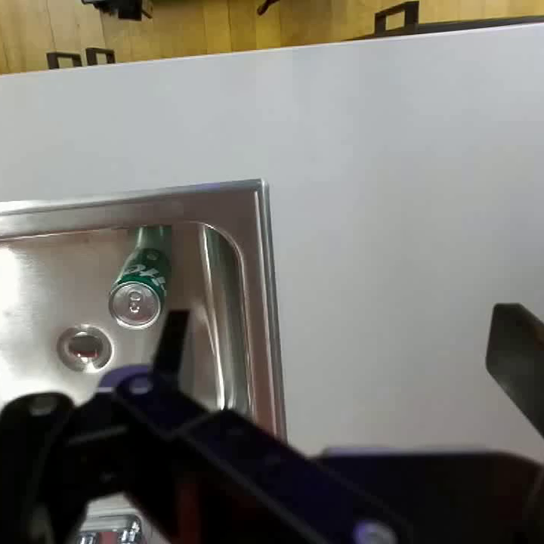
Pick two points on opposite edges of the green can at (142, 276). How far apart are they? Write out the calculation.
Real size ≈ 5.1 cm
Opposite edges: (121, 271), (167, 282)
Apparent size = √((167 − 121)² + (282 − 271)²) = 47 px
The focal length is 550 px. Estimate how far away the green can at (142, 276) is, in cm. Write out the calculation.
Distance = focal length × real size ÷ apparent size = 550 × 5.1 ÷ 47 = 59.7 cm
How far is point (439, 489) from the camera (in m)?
0.088
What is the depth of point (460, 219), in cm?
53.4
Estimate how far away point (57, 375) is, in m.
0.695
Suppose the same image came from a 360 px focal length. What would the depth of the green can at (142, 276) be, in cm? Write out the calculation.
Distance = focal length × real size ÷ apparent size = 360 × 5.1 ÷ 47 = 39.1 cm
